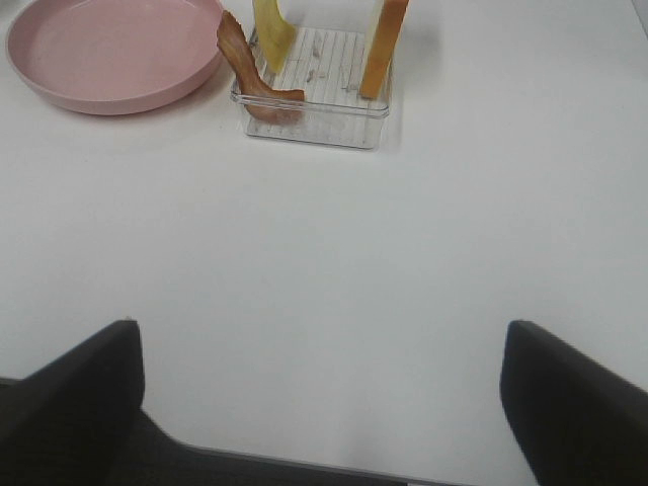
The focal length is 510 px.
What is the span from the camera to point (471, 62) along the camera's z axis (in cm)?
51.6

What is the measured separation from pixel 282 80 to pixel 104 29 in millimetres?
194

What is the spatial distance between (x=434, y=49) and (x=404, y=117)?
111 millimetres

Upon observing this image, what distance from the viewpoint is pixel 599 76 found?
1.668 ft

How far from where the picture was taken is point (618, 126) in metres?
0.47

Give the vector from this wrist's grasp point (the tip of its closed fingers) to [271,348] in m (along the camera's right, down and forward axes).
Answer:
(-0.035, 0.050, 0.214)

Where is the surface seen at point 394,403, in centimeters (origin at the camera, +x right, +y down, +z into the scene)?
(4.4, 11.1, 31.7)

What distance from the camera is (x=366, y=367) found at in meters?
0.33

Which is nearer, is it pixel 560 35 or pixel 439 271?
pixel 439 271

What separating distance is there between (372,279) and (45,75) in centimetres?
36.1

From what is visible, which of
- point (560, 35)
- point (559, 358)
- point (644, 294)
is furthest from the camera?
point (560, 35)

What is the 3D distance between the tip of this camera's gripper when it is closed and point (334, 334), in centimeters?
22.5

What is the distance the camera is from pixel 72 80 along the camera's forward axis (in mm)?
476

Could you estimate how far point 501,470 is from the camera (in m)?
0.30

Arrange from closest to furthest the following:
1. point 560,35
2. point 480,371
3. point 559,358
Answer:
1. point 559,358
2. point 480,371
3. point 560,35

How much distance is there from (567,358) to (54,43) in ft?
1.80

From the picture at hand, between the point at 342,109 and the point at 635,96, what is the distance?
0.30m

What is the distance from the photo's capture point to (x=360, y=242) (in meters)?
0.39

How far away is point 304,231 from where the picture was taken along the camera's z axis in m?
0.39

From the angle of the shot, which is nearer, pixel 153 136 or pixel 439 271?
pixel 439 271

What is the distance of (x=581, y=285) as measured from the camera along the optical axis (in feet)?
1.22

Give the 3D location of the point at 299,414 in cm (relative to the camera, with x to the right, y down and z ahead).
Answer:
(-1.5, 11.6, 31.1)

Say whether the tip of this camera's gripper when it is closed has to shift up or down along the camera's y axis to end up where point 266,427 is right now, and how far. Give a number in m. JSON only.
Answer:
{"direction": "down", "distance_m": 0.090}

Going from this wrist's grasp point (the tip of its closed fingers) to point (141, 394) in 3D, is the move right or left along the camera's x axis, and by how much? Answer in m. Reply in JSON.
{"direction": "left", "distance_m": 0.043}

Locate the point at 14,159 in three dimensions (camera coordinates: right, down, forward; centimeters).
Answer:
(-25.6, -5.5, 42.3)

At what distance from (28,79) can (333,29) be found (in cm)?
29.5

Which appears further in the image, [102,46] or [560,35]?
[560,35]
